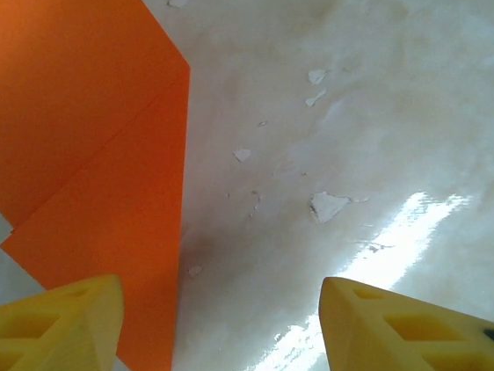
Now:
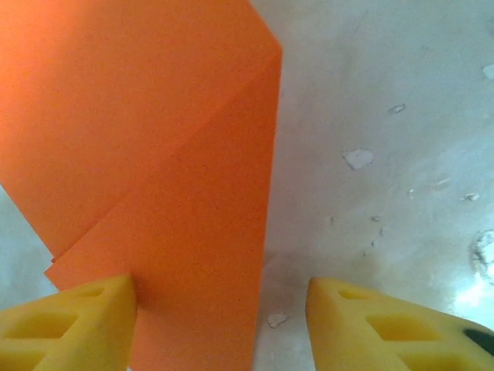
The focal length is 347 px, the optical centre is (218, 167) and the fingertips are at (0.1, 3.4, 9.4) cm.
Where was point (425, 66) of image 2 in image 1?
[276, 98]
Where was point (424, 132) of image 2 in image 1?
[278, 137]
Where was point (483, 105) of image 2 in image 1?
[306, 121]
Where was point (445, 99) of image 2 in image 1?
[287, 117]
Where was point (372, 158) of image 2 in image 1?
[250, 154]
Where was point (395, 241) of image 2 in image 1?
[267, 205]
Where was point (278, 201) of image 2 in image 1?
[192, 186]
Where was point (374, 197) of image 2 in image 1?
[253, 178]
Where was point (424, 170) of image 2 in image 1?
[279, 160]
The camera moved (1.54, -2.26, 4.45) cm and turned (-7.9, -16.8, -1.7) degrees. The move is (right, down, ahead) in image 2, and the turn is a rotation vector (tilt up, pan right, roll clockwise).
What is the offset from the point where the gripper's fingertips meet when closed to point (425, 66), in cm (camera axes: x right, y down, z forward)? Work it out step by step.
In image 1: (276, 98)
Lens distortion: small, but the parallax is too slight for a reliable depth
Depth ≈ 8.9 cm
Right of the camera = (x − centre x) × depth / focal length = (425 − 218) × 8.9 / 347 = 5.3 cm
Down from the camera = (y − centre y) × depth / focal length = (66 − 167) × 8.9 / 347 = -2.6 cm
Offset = (right, down, depth) − fingertips = (5.3, -2.6, 8.9) − (0.1, 3.4, 9.4) = (5.2, -6.0, -0.5) cm
Between the fingers? no
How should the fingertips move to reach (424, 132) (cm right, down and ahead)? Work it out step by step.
In image 1: (278, 137)
Lens distortion: small
Corrected for the turn = (278, 137) rotated by (7.9, 16.8, 1.7) degrees = (397, 85)
Disparity in y = 85 − 132 = -47 px
Pixels from centre = 85 − 167 = -82 px
Depth = (focal length × move down − pixels from centre × move ahead) / disparity = (347 × (-2.26) − (-82) × 4.45) / (-47) = (-784.22 − (-364.9)) / (-47) = -419.32 / (-47) = 8.9 cm
Right of the camera = (x − centre x) × depth / focal length = (424 − 218) × 8.9 / 347 = 5.3 cm
Down from the camera = (y − centre y) × depth / focal length = (132 − 167) × 8.9 / 347 = -0.9 cm
Offset = (right, down, depth) − fingertips = (5.3, -0.9, 8.9) − (0.1, 3.4, 9.4) = (5.2, -4.3, -0.5) cm
Between the fingers? no
